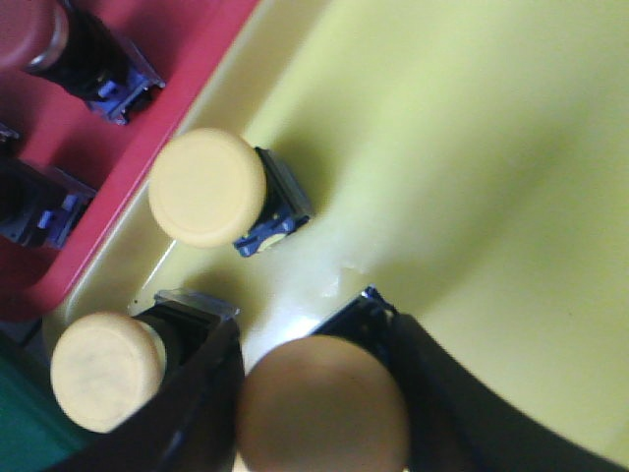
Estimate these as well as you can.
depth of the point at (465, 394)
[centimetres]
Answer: 7.9 centimetres
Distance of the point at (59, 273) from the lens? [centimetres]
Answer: 21.3 centimetres
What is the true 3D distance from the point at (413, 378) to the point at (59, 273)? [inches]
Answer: 7.0 inches
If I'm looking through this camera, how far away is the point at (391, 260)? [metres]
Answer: 0.215 metres
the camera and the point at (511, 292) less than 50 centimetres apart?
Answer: Yes
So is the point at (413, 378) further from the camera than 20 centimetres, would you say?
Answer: No
